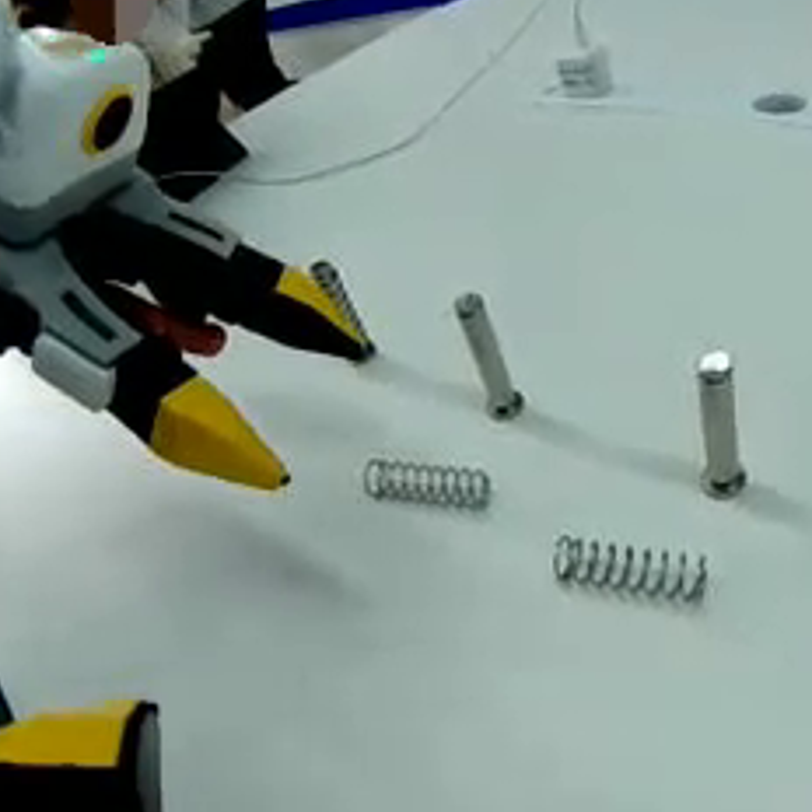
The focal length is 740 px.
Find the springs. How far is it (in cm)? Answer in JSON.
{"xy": [635, 565], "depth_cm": 24.2}
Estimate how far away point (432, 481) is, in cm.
29.4
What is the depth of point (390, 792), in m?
0.200
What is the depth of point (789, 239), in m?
0.366
